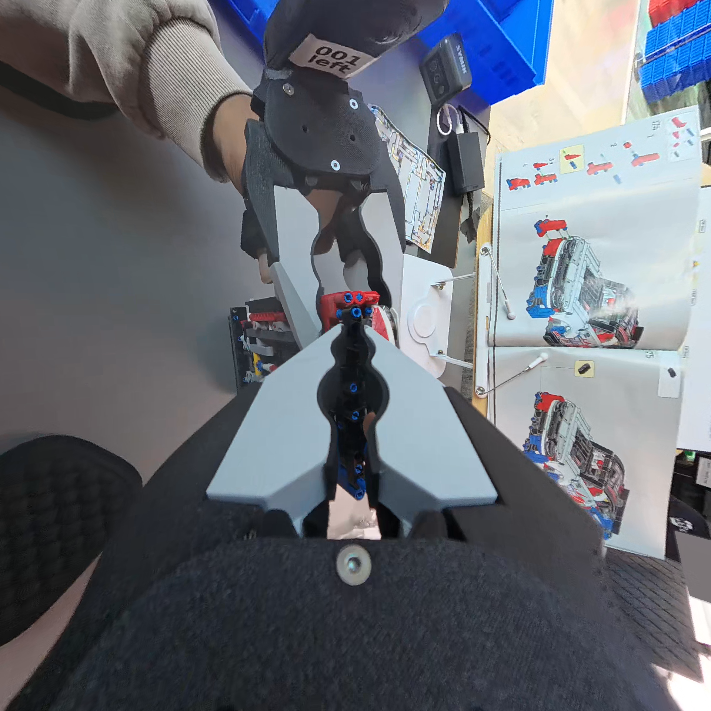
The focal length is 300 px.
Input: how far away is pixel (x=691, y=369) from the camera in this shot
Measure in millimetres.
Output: 330 mm
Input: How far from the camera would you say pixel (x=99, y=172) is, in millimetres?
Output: 289 mm
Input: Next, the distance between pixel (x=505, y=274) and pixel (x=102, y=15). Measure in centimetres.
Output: 42.1 cm
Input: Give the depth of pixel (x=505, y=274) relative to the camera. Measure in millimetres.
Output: 392 mm
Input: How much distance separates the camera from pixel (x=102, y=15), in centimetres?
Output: 18.1 cm
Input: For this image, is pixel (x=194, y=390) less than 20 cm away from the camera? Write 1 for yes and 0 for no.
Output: 0
